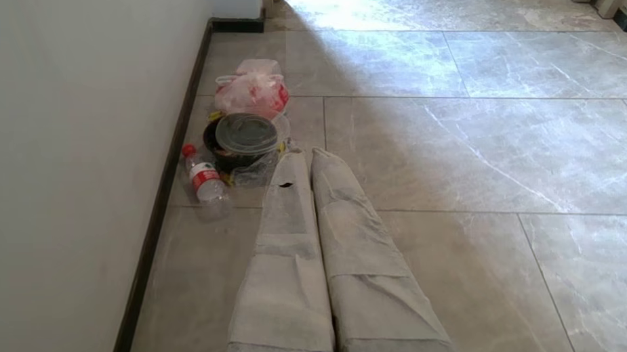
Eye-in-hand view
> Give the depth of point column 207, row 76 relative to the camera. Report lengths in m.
Somewhere near 1.322 metres.
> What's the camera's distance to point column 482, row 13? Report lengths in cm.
Roughly 164.3 centimetres.
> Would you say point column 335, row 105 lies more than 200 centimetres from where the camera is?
no
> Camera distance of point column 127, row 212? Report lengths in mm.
Its depth is about 762 millimetres.
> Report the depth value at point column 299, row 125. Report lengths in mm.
It's 1176 millimetres away.
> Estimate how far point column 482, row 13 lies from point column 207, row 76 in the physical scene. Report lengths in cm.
I get 101.1 centimetres.
